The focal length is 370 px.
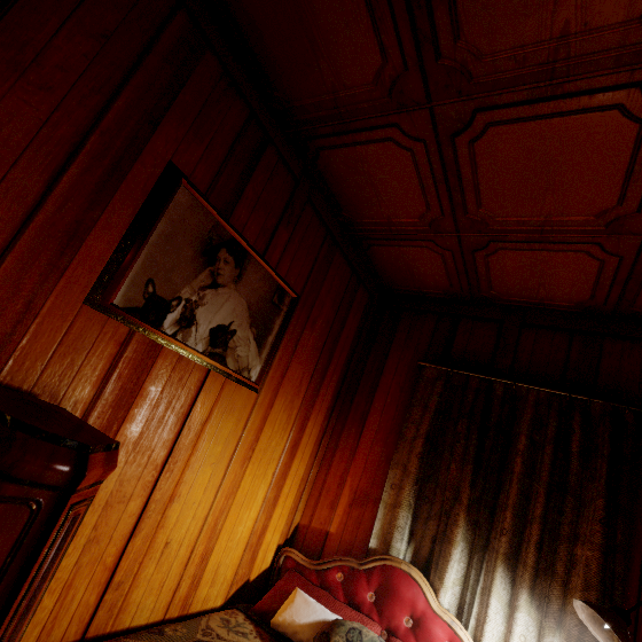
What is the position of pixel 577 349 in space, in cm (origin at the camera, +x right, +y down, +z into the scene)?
(166, 19, 242)

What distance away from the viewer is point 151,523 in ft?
5.23

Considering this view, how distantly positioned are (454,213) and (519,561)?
194 cm

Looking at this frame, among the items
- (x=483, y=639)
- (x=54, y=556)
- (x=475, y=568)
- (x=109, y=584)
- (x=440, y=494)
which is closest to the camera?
(x=54, y=556)

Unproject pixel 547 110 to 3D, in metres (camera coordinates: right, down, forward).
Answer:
(0.84, -0.78, 1.42)

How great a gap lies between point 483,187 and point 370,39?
841 mm

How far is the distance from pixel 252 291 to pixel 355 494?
166 centimetres

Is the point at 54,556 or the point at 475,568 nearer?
the point at 54,556

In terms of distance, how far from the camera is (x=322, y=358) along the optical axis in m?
2.61

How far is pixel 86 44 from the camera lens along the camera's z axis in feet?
3.81

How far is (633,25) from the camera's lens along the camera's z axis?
3.68 ft

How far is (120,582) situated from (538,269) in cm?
268

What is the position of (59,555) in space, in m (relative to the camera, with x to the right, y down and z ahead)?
(-0.62, 0.56, 0.83)

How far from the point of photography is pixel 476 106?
1.49 metres

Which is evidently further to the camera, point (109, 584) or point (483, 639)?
point (483, 639)

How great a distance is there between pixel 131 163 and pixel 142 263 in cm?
35

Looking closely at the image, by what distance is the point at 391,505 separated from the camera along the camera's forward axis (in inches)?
92.7

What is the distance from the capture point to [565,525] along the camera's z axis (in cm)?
198

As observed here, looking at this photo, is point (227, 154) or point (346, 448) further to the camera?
point (346, 448)

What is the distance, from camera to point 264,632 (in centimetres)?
190

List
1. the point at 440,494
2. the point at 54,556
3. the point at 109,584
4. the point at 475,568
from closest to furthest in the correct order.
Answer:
the point at 54,556 < the point at 109,584 < the point at 475,568 < the point at 440,494

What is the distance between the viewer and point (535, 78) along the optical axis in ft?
4.37

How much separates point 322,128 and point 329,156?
0.56 ft
